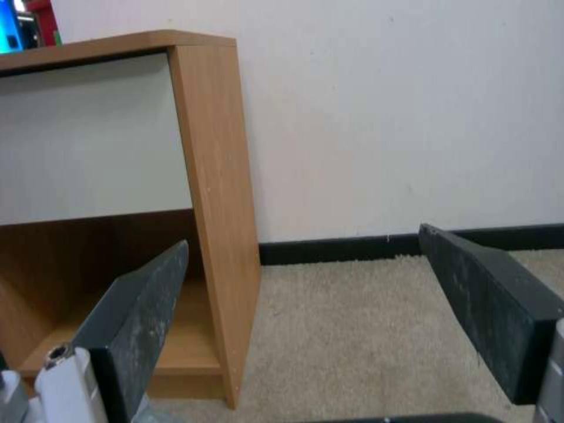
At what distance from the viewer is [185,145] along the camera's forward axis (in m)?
0.353

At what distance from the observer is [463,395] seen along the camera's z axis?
454 mm

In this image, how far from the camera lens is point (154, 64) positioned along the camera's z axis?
1.072 feet

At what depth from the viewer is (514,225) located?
0.700 meters

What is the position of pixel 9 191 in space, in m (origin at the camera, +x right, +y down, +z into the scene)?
(-0.391, -0.022, 0.404)

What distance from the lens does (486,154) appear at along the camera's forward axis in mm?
654

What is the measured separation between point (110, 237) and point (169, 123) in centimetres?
50.1

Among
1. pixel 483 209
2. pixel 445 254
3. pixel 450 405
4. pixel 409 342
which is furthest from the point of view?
pixel 483 209

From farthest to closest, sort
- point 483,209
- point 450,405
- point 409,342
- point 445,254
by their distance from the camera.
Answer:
1. point 483,209
2. point 409,342
3. point 450,405
4. point 445,254

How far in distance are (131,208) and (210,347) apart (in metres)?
0.231

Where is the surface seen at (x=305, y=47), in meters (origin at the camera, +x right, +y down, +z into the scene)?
(0.050, -0.269, 0.618)

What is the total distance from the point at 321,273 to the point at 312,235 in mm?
77

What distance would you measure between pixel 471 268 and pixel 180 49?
0.337 m

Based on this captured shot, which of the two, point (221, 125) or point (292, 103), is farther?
point (292, 103)

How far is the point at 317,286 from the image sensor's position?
0.694 m

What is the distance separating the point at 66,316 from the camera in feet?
1.921

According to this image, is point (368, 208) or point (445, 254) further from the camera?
point (368, 208)

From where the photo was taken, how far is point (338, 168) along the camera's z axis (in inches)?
27.17

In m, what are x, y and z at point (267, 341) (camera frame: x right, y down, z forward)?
(-0.032, 0.198, 0.583)

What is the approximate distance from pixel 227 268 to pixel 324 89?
0.375 m

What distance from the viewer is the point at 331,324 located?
602 millimetres

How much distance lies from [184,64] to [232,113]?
214 millimetres

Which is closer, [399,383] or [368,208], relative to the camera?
[399,383]
